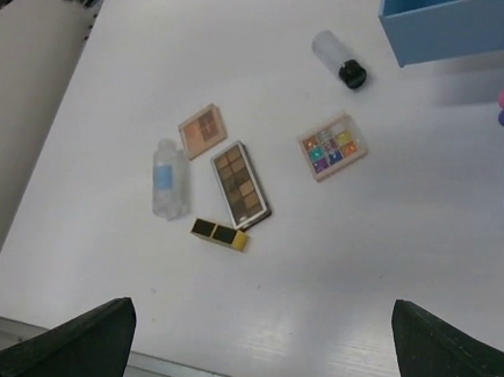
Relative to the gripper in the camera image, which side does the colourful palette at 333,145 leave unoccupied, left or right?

Left

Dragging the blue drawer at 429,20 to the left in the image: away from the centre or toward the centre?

Toward the centre

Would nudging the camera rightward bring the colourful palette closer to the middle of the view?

Yes

